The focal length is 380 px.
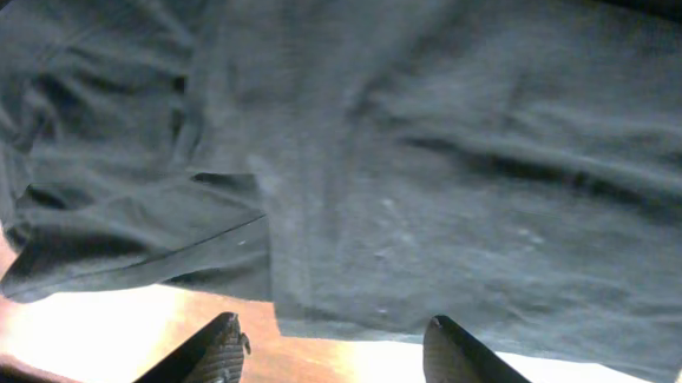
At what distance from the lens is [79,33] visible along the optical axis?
181 mm

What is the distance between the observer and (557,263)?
17.8 centimetres

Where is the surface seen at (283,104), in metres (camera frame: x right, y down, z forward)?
(-0.027, -0.041, 0.180)

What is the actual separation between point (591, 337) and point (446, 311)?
0.071 meters

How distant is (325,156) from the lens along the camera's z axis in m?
0.190

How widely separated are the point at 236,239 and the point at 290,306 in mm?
56

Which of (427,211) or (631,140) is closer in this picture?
(631,140)

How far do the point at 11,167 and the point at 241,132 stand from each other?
0.173 meters

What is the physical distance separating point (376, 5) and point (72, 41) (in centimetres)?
14.7

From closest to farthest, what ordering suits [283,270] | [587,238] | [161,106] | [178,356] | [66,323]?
[178,356] < [587,238] < [161,106] < [283,270] < [66,323]

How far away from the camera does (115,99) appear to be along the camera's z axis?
7.65 inches

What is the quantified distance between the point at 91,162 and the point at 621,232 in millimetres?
276

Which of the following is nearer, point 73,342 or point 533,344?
point 533,344

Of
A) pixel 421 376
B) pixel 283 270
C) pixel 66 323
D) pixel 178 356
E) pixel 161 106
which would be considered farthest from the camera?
pixel 66 323

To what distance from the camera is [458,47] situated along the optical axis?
155 millimetres

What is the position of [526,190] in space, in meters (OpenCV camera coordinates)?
(0.081, 0.000, 0.168)

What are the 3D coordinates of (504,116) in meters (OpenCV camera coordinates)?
(0.068, -0.031, 0.161)

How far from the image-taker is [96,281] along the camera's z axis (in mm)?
260

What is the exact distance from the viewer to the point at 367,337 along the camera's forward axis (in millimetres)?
246

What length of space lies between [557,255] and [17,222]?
1.121 feet

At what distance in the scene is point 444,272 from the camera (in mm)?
205

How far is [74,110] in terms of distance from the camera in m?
0.201

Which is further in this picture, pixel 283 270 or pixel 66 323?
pixel 66 323
